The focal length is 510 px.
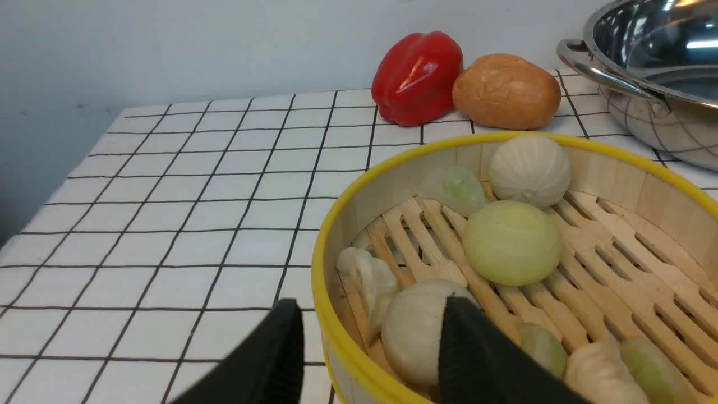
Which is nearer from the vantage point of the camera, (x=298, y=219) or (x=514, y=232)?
(x=514, y=232)

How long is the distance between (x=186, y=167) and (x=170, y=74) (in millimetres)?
139

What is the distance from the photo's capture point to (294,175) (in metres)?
0.432

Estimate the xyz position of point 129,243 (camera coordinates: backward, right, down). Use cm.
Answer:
(-37.9, -17.2, 2.6)

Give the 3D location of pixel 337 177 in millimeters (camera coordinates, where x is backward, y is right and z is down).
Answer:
(-424, -20, -26)

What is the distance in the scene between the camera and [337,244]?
0.290 meters

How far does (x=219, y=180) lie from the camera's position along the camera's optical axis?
0.435m

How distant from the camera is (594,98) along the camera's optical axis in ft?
1.606

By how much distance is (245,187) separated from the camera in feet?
1.393

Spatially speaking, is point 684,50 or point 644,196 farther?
point 684,50

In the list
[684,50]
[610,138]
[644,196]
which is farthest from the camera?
[684,50]

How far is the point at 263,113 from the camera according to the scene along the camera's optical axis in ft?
1.718

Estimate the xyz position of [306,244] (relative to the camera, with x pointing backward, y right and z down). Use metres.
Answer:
(-0.363, -0.039, 0.026)

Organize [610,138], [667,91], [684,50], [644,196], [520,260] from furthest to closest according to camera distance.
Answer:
[684,50] → [610,138] → [667,91] → [644,196] → [520,260]

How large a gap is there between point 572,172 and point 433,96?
0.168 metres

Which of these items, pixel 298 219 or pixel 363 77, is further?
pixel 363 77

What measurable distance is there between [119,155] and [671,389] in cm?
46.4

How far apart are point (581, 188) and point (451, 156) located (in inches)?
3.40

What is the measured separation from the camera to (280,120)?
0.508m

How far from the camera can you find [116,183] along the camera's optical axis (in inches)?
17.39

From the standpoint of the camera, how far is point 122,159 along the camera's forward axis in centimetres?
47.4

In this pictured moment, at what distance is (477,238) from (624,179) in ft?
0.349

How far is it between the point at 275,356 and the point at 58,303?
31.2 centimetres
